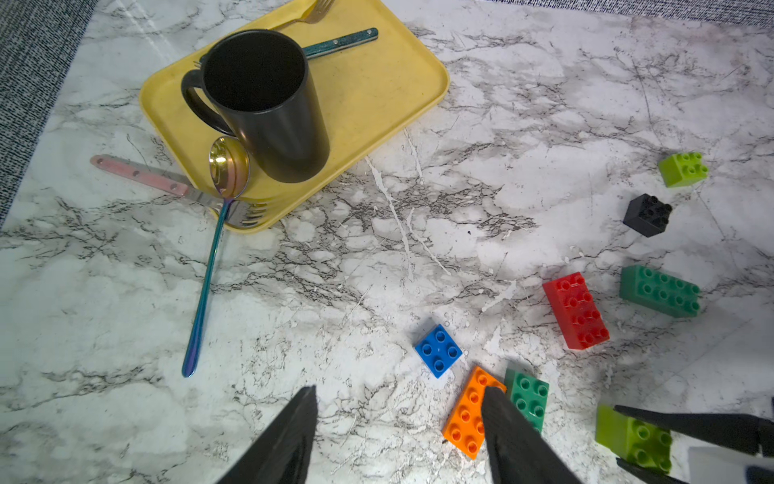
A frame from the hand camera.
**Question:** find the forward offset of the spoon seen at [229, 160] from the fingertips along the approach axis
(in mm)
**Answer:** Something like 196 millimeters.

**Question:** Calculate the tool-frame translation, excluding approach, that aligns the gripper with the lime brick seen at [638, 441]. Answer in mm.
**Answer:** In the gripper's own frame, pointing the fingers straight at the lime brick seen at [638, 441] calls for a shift of 183 millimeters to the right and 126 millimeters down.

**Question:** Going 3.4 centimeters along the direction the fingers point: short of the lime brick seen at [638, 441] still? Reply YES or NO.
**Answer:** YES

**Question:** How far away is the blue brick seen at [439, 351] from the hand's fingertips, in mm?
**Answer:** It measures 150 millimeters.

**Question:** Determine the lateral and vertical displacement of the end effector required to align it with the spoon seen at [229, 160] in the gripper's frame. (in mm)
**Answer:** The alignment correction needed for the spoon seen at [229, 160] in gripper coordinates is 154 millimeters to the left and 42 millimeters up.

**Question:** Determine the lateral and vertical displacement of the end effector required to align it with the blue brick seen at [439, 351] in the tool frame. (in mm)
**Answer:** Shift 38 millimeters to the right and 95 millimeters down.

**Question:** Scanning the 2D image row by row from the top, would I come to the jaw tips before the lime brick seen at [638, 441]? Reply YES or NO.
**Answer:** YES.

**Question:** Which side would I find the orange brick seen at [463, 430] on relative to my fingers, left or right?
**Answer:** Right.

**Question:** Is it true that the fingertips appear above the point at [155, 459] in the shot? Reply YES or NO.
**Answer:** YES.

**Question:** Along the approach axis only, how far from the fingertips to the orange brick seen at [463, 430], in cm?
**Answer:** The orange brick seen at [463, 430]: 7.7 centimeters.

